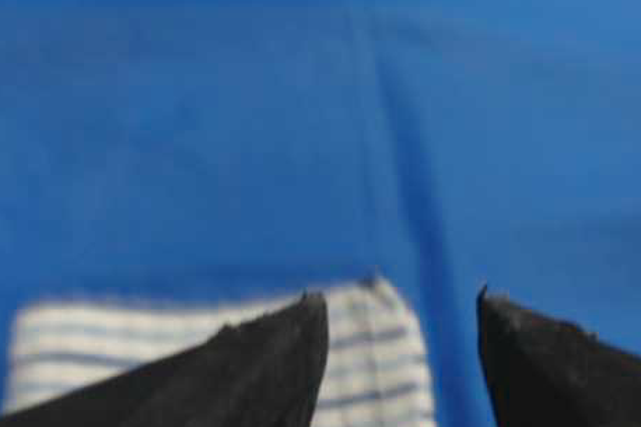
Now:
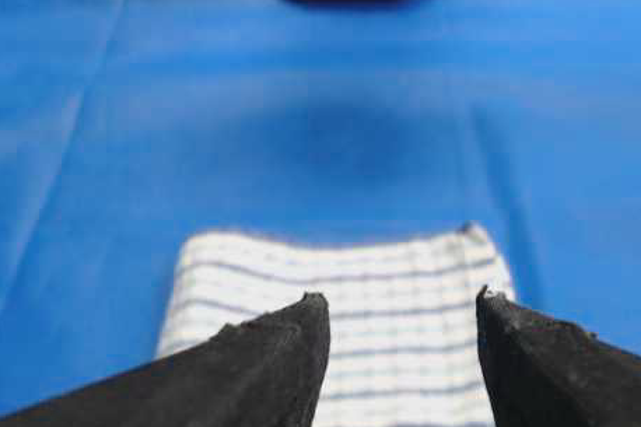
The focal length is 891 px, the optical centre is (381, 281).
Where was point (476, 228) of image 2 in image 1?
[383, 283]
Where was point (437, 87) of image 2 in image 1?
[338, 38]
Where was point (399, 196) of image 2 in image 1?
[291, 214]
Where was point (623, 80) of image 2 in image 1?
[563, 23]
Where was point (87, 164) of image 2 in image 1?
out of view
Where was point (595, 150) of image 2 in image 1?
[528, 134]
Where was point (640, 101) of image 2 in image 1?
[583, 56]
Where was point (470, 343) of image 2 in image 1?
out of view
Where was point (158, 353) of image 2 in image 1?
out of view
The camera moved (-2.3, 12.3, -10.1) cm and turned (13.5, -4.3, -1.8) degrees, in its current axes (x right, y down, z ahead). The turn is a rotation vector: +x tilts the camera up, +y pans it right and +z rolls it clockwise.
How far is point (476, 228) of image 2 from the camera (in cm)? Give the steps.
In image 1: (383, 283)
Lens distortion: small
With the camera's turn undone = (383, 283) rotated by (-13.5, 4.3, 1.8) degrees = (448, 499)
Parallax in y = 499 - 228 = 271 px
Pixels from centre = 499 - 281 = 218 px
Depth = (focal length × move down - pixels from centre × move ahead) / parallax = (891 × 12.3 - 218 × (-10.1)) / 271 = (10959.3 - (-2201.8)) / 271 = 13161.1 / 271 = 48.6 cm
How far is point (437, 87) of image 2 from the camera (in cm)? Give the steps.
In image 1: (338, 38)
Lens distortion: small
With the camera's turn undone = (338, 38) rotated by (-13.5, 4.3, 1.8) degrees = (410, 254)
Parallax in y = 254 - 87 = 167 px
Pixels from centre = 254 - 281 = -27 px
Depth = (focal length × move down - pixels from centre × move ahead) / parallax = (891 × 12.3 - (-27) × (-10.1)) / 167 = (10959.3 - 272.7) / 167 = 10686.6 / 167 = 64.0 cm
